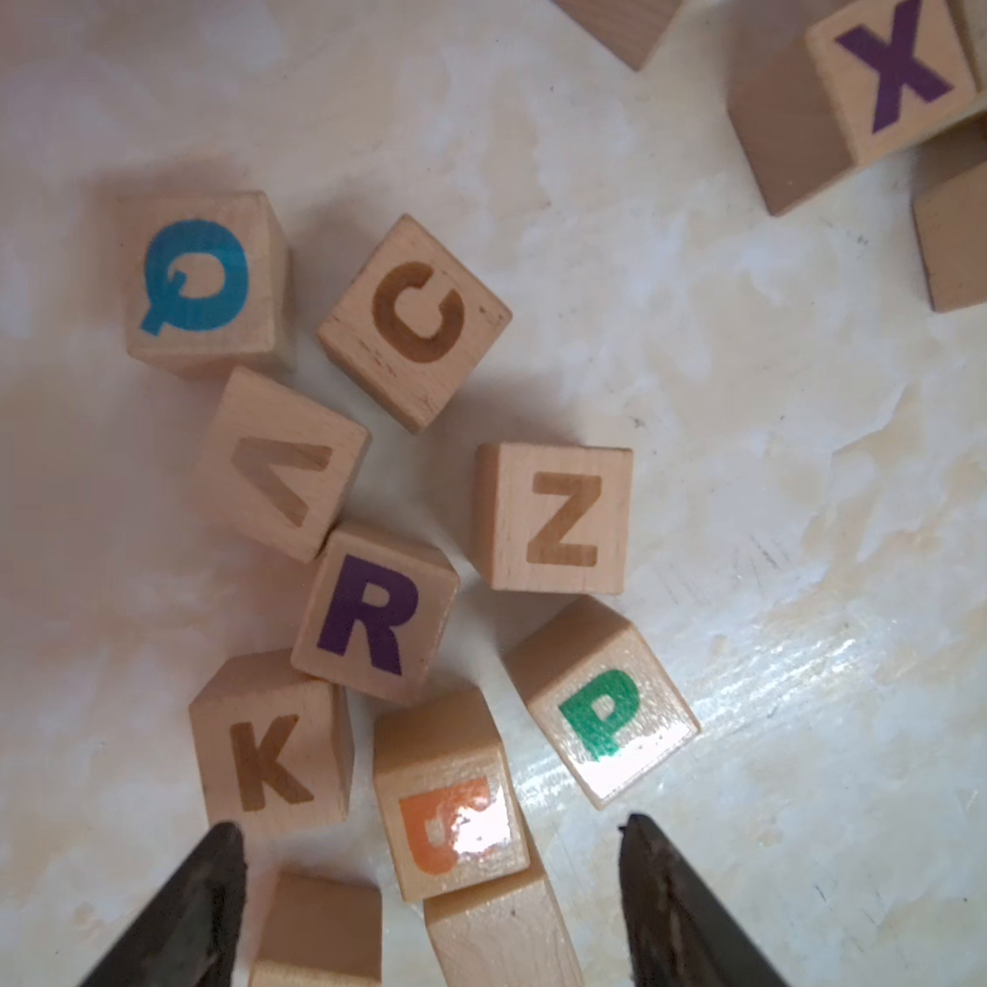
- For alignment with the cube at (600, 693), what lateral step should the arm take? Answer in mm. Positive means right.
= 38
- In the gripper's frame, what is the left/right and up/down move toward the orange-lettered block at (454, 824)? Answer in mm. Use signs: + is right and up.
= [7, -27]
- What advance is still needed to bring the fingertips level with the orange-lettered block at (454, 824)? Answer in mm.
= 24
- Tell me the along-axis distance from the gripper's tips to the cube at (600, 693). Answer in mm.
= 36
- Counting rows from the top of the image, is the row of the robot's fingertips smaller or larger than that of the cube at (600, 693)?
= larger
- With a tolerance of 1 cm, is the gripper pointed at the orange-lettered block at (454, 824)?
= nope
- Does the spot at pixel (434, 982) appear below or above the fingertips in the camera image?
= below
